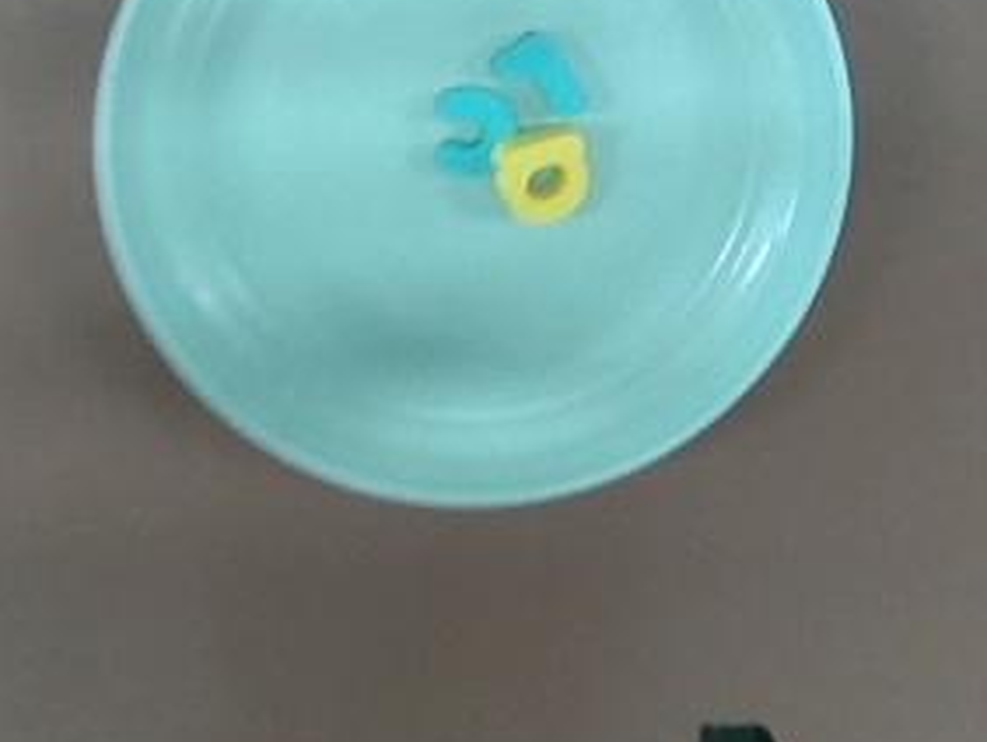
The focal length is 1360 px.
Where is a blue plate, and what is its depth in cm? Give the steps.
Position in the image: (491, 299)
Opposite edges: (96, 140), (848, 140)
Apparent span = 848 - 96 = 752 px
Physical span ≈ 19.7 cm
Depth = focal length · physical span / apparent span = 1360 · 19.7 / 752 = 35.6 cm
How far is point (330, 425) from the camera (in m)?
0.387
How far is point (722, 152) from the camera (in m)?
0.370
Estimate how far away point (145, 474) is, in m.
0.413
